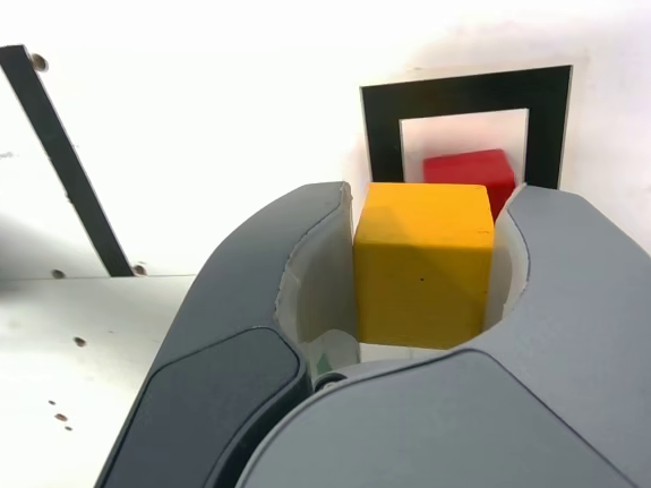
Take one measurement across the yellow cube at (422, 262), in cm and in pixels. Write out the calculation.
Actual span ≈ 5.2 cm
Edges: (420, 345), (425, 183)
Span in the image = √((425 − 420)² + (345 − 183)²) = 162 px
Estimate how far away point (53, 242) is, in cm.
29.5
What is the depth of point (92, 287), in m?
0.31
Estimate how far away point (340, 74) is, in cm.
21.4
